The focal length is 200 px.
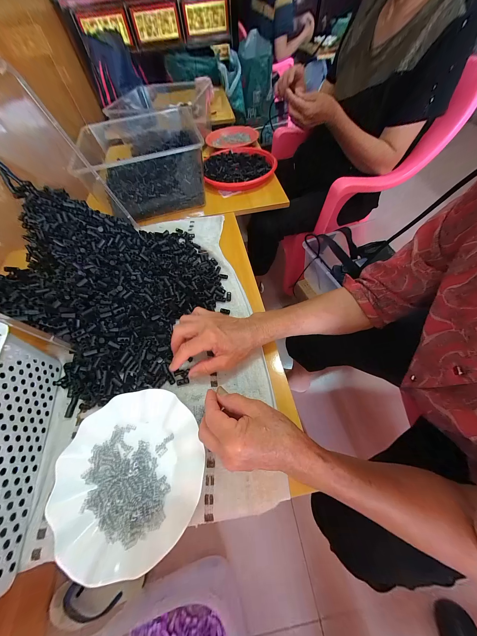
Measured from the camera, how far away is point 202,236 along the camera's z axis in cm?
50.6

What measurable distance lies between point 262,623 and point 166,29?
2697mm

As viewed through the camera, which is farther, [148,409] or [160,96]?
[160,96]

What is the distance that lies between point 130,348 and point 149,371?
0.055 meters

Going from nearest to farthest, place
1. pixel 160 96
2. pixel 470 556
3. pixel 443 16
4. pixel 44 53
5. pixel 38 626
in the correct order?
pixel 470 556
pixel 443 16
pixel 38 626
pixel 160 96
pixel 44 53

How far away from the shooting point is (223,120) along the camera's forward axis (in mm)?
928

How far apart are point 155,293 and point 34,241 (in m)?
0.251

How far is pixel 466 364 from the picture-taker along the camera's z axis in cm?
22.1

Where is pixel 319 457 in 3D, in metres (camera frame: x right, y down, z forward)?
(0.084, 0.146, 0.213)

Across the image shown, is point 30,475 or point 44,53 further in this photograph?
point 44,53

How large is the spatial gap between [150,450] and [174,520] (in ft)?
0.269

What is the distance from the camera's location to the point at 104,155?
0.619 m

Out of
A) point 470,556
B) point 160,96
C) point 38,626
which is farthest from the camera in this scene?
point 160,96

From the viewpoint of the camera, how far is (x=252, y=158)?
26.26 inches

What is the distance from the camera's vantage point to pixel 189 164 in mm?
535

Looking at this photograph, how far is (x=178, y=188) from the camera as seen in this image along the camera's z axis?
0.526 meters

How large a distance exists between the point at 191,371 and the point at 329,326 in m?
0.231

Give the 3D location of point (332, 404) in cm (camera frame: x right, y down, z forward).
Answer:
(34.3, 31.6, 74.9)

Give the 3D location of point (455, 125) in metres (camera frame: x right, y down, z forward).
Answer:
(0.567, -0.504, 0.536)

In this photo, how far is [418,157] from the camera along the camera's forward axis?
58.9 centimetres

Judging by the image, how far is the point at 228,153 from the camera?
0.687m

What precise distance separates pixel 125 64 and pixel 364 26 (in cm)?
79.4

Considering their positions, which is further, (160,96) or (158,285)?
(160,96)
